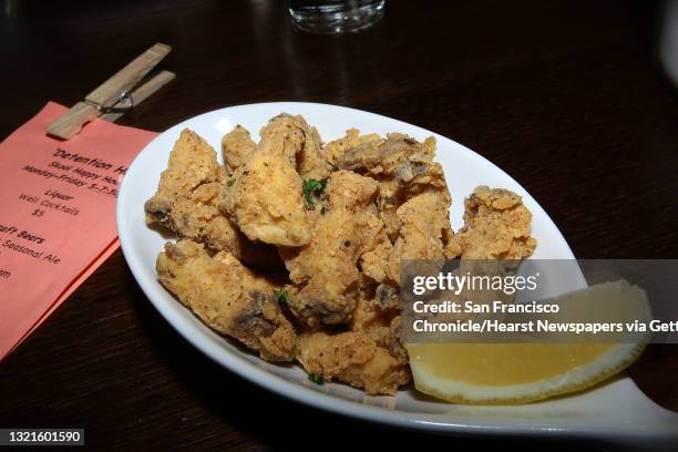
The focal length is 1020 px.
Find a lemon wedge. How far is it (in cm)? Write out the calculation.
Location: (525, 360)
Endpoints: (417, 387), (647, 311)
Apparent size = sqrt((647 - 417)^2 + (387 - 311)^2) = 242 px
Actual size: about 7.1 cm
Distance = focal length * actual size / apparent size = 1020 * 7.1 / 242 = 29.9 cm
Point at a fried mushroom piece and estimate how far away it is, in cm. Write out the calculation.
Location: (334, 250)
Endpoints: (308, 326), (359, 175)
Apparent size = sqrt((359 - 308)^2 + (326 - 175)^2) = 159 px
Actual size: about 5.3 cm
Distance = focal length * actual size / apparent size = 1020 * 5.3 / 159 = 34.0 cm
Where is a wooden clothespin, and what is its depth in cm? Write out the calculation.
Location: (115, 94)
Endpoints: (53, 135), (171, 50)
Apparent size = sqrt((171 - 53)^2 + (135 - 50)^2) = 145 px
Actual size: about 7.2 cm
Distance = focal length * actual size / apparent size = 1020 * 7.2 / 145 = 50.6 cm
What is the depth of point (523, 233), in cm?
34.3
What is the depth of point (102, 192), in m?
0.443
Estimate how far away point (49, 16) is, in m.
0.631
